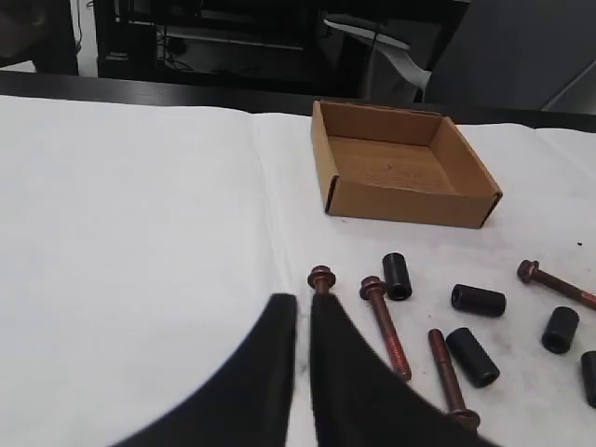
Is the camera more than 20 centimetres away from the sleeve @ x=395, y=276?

Yes

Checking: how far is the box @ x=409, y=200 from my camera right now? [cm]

Approx. 39.3 centimetres

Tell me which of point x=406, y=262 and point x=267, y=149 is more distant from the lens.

Point x=267, y=149

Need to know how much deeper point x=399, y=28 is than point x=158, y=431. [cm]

Approx. 129.9 centimetres

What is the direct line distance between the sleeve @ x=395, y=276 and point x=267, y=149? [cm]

Approx. 20.6 centimetres

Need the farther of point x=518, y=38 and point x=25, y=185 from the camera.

Point x=518, y=38

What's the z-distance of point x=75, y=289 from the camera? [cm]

Approx. 29.4 centimetres

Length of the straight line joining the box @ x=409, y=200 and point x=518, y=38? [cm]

Approx. 80.6 centimetres

